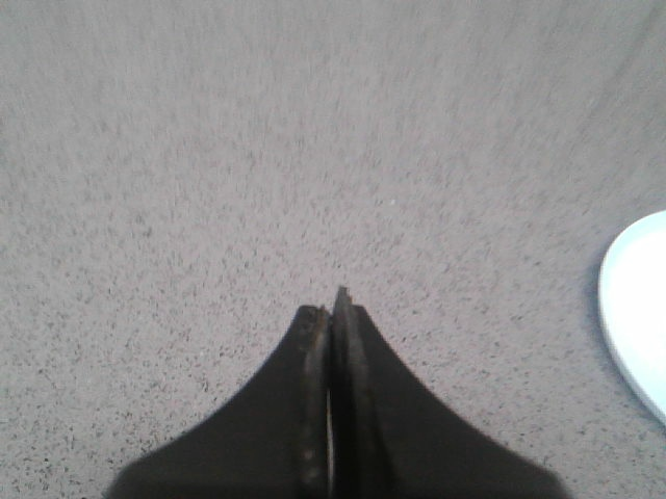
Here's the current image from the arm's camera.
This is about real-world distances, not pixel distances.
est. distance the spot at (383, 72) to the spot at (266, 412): 44.4 cm.
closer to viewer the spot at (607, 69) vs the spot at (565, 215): The spot at (565, 215).
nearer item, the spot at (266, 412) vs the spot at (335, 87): The spot at (266, 412).
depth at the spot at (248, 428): 6.9 cm.
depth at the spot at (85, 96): 44.4 cm.
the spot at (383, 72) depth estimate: 48.0 cm.
